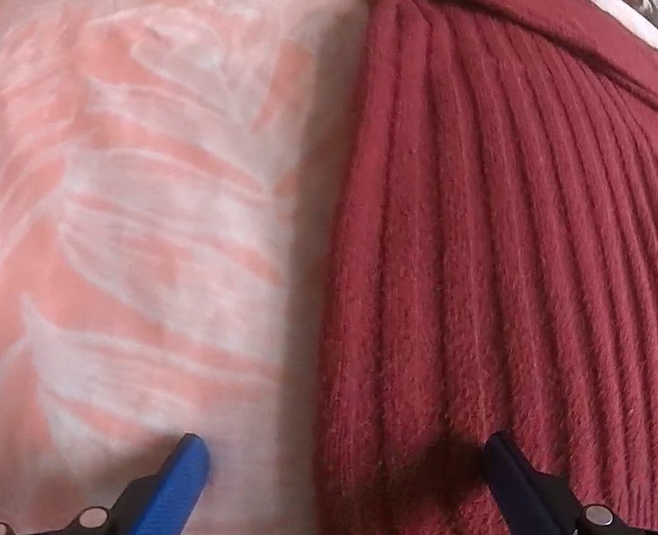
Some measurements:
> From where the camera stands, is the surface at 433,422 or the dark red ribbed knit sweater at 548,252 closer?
surface at 433,422
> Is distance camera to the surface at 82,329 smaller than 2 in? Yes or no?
no
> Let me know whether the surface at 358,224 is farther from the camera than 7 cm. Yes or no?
yes
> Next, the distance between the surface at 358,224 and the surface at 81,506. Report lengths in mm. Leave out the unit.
135
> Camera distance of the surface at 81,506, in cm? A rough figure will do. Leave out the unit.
9
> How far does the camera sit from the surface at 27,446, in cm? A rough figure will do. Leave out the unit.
9
